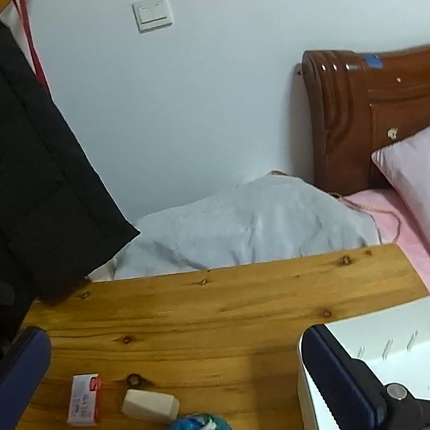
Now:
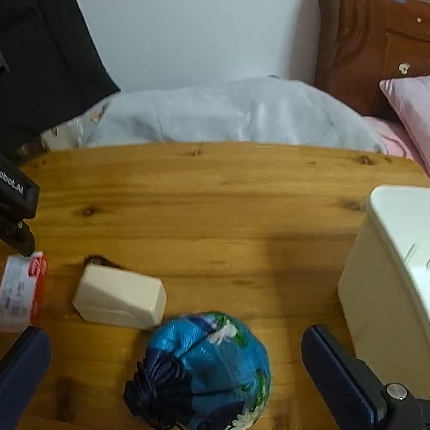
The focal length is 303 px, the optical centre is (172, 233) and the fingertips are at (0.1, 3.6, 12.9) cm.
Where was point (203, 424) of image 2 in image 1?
out of view
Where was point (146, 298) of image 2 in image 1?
[164, 407]
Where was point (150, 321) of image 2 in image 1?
[168, 419]
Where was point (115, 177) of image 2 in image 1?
[143, 308]
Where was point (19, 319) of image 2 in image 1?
[87, 418]
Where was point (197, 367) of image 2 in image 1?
out of view
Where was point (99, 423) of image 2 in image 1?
out of view
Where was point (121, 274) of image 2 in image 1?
[149, 393]
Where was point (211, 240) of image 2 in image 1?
[213, 359]
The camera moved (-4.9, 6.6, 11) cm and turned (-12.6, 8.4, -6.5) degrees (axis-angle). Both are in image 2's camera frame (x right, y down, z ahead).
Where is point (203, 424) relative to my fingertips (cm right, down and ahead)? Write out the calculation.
Match in image 1: out of view, so can't triangulate
Depth by eye ≈ 13.8 cm
Right of the camera ≈ 1.6 cm
Down from the camera ≈ 10.2 cm
Offset = (right, down, depth) - fingertips = (1.6, 10.2, 13.8) - (0.1, 3.6, 12.9) = (1.5, 6.6, 0.9) cm
Between the fingers? no
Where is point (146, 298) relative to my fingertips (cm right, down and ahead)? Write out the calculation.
Match in image 1: (164, 407)
Lens distortion: too large to triangulate
Depth by eye ≈ 19.5 cm
Right of the camera = (x - centre x) × depth / focal length = (146 - 172) × 19.5 / 303 = -1.7 cm
Down from the camera = (y - centre y) × depth / focal length = (298 - 233) × 19.5 / 303 = 4.2 cm
Offset = (right, down, depth) - fingertips = (-1.7, 4.2, 19.5) - (0.1, 3.6, 12.9) = (-1.8, 0.6, 6.6) cm
Between the fingers? no
